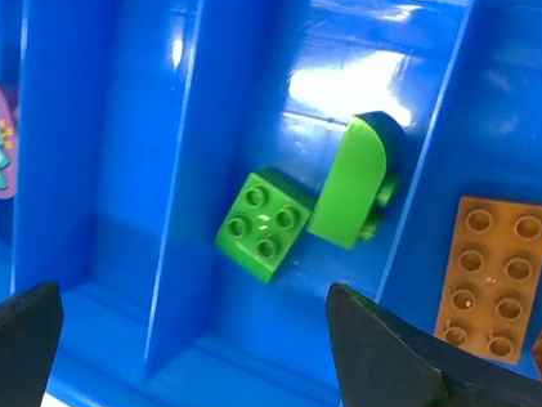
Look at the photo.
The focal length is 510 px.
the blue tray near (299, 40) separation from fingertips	126 mm.
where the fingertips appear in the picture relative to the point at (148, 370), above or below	Above.
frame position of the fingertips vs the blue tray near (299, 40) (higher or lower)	Lower.
